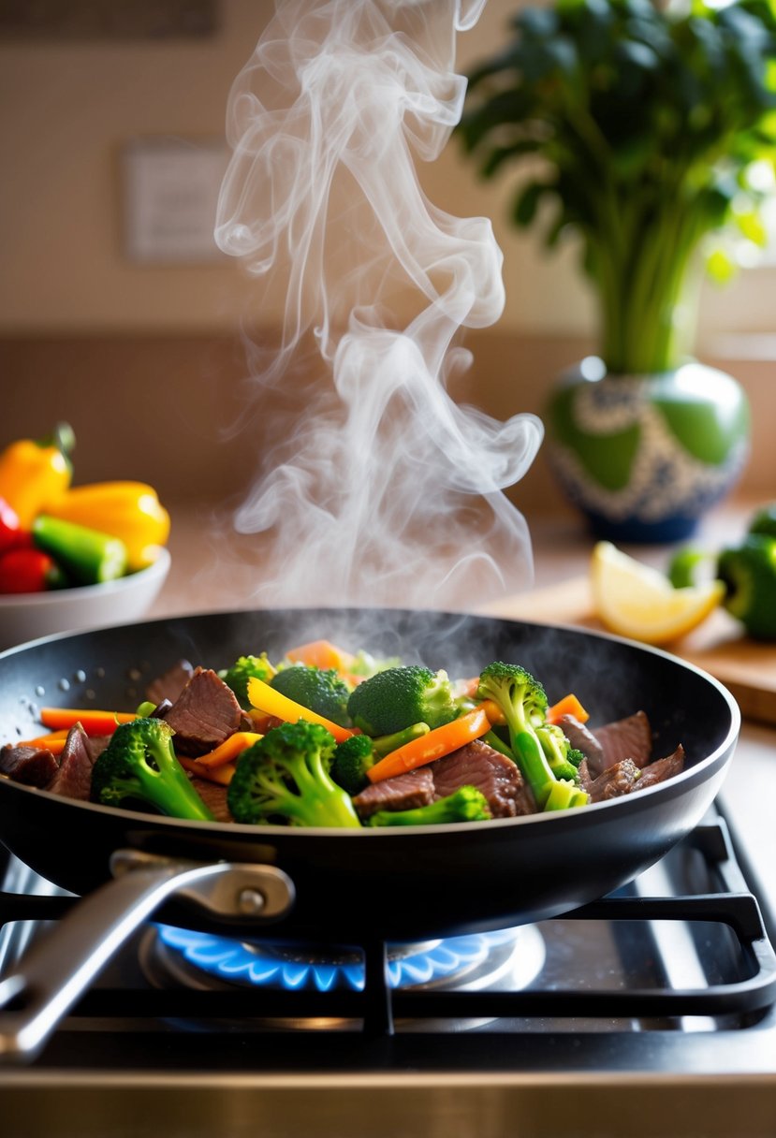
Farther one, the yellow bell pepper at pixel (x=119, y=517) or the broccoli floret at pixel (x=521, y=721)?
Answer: The yellow bell pepper.
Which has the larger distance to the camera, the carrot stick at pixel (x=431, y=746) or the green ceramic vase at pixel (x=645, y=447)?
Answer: The green ceramic vase.
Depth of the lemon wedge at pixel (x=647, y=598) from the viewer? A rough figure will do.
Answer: Roughly 44 inches.
